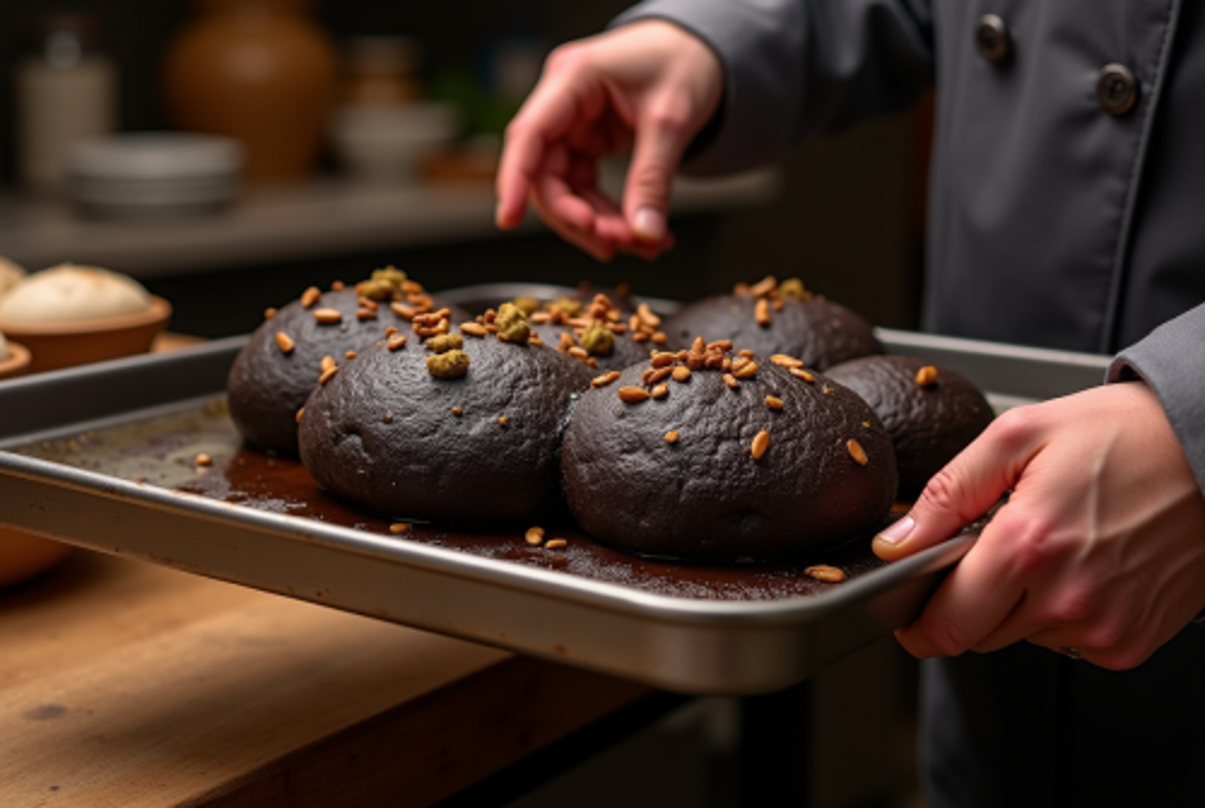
the white bowl at (155, 174) size along longest axis (feet) ... 0.5
the white bowl at (155, 174) depth estimate (feet) ... 6.7
